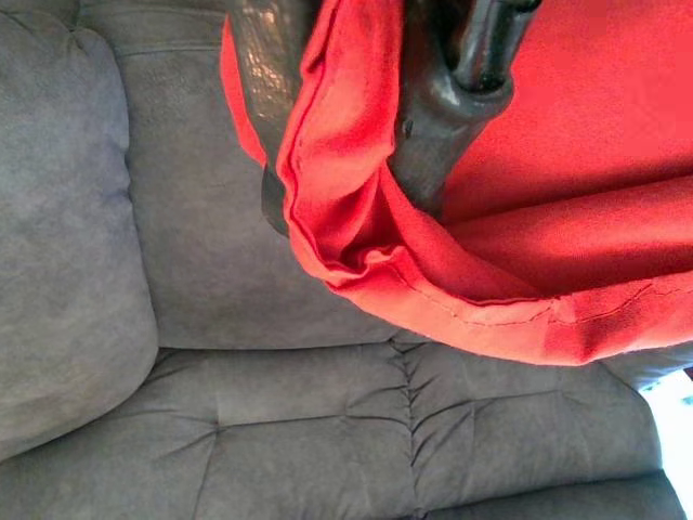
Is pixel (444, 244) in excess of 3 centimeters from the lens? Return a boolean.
True

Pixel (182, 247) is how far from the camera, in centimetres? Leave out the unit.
51.5

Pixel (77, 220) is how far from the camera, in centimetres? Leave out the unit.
37.3

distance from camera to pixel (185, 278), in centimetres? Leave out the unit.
56.1

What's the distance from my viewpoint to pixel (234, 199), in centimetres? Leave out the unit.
47.4

